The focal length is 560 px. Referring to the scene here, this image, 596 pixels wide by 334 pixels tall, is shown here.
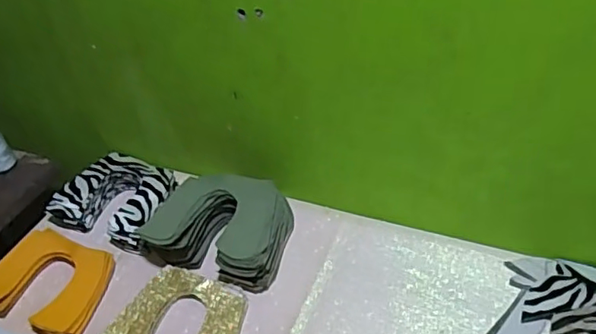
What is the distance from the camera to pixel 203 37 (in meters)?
0.71

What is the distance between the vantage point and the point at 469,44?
1.902 feet

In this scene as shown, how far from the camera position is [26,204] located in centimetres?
92.7

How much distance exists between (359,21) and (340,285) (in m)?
0.33

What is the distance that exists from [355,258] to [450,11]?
0.34 metres

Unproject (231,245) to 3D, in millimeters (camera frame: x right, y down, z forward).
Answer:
(-83, 98, 698)

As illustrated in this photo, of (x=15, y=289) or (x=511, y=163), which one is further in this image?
(x=15, y=289)

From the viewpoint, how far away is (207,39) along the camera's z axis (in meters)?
0.71

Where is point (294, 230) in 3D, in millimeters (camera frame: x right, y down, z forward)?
(-5, 89, 786)

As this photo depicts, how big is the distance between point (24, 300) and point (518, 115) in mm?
652

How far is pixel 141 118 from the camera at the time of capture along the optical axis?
2.940 feet

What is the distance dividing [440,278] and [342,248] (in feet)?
0.44

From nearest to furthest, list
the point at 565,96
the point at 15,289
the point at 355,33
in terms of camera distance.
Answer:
the point at 565,96 → the point at 355,33 → the point at 15,289

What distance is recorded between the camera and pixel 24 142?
1.04 metres

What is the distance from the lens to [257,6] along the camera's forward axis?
0.66 m

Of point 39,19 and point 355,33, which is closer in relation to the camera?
point 355,33

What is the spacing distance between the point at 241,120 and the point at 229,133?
0.04 meters

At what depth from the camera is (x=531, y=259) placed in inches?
27.61

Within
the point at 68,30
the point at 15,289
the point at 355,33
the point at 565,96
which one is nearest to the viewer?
the point at 565,96

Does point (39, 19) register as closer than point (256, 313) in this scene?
No

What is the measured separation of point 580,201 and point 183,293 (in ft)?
1.60

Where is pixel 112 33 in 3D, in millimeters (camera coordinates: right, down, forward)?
(-264, -190, 795)

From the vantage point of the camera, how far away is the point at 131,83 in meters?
0.85
